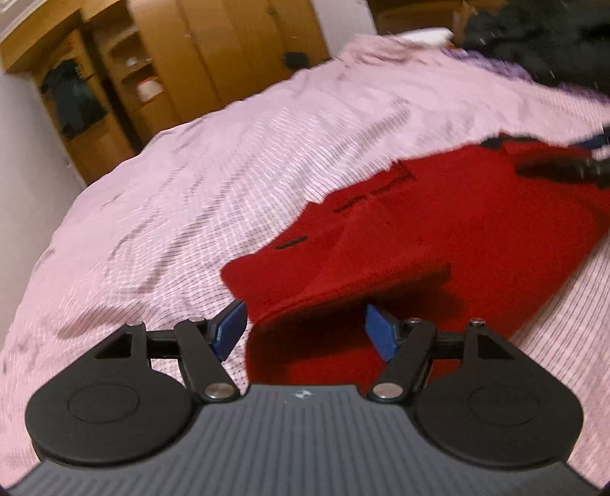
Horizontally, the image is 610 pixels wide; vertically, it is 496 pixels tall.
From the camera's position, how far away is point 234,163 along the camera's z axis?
59.1 cm

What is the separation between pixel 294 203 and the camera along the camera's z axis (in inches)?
15.33

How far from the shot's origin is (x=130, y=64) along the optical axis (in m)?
2.163

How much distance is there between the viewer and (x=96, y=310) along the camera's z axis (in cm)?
30.0

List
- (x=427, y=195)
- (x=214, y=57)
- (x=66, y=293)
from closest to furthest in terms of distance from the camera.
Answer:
(x=427, y=195) → (x=66, y=293) → (x=214, y=57)

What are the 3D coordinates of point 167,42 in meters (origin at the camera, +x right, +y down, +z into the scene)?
(-1.242, -1.762, 1.868)

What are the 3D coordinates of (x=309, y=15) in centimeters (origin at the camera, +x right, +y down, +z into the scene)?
(2.6, -222.2, 217.8)

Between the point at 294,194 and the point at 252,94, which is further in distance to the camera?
the point at 252,94

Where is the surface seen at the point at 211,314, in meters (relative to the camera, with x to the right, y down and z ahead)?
(-0.100, 0.078, 0.285)

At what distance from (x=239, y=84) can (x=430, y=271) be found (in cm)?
272.1

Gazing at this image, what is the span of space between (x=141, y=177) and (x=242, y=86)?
1988mm

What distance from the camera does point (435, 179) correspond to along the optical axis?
32.3cm

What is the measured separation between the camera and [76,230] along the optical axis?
2.215 ft

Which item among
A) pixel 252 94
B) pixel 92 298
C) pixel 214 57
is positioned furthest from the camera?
pixel 252 94

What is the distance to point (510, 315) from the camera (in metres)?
0.163

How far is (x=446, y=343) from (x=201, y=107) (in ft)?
9.049

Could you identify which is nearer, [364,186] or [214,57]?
[364,186]

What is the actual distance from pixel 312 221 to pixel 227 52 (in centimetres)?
256.2

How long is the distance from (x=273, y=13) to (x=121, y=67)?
5.538ft

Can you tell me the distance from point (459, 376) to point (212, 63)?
2784mm

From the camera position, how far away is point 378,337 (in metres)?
0.119

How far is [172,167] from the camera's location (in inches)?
29.19

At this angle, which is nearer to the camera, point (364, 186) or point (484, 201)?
point (484, 201)
